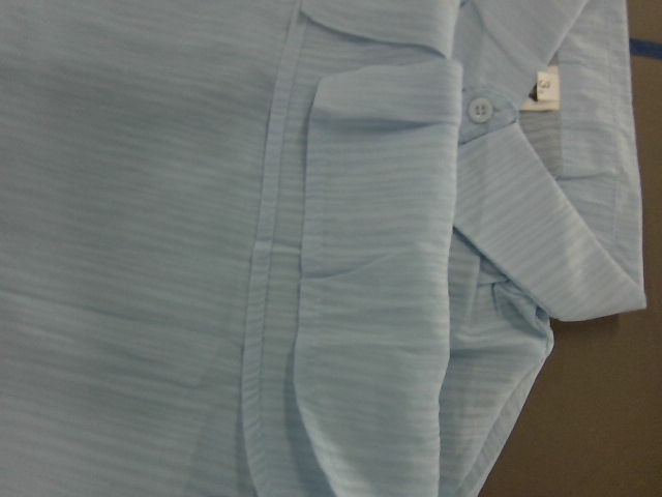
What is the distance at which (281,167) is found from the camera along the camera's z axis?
229mm

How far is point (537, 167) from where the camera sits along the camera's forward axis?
23.7 centimetres

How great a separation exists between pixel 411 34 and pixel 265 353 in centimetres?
17.5

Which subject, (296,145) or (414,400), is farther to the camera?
(296,145)

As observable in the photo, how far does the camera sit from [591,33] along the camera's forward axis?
0.253 metres

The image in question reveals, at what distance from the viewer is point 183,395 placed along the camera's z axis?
0.674 ft

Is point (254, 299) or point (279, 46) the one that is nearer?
point (254, 299)

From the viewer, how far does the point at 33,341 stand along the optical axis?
0.208 metres

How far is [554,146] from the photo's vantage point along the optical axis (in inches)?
9.42

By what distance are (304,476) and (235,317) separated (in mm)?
73

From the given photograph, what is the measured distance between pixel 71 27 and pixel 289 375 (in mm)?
200

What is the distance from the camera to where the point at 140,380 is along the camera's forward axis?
206mm

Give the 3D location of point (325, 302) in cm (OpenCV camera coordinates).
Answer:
(-0.3, 2.5, 21.6)

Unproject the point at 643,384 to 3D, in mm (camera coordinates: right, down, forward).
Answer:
(145, 64, 221)

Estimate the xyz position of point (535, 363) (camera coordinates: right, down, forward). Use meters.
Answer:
(0.093, 0.054, 0.219)

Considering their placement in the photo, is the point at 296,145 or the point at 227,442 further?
the point at 296,145

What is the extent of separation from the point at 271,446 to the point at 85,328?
96 mm

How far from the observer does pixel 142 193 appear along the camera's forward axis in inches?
8.75

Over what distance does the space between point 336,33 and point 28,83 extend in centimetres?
15.3

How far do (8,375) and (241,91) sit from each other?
0.164m

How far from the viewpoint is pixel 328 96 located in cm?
23.4
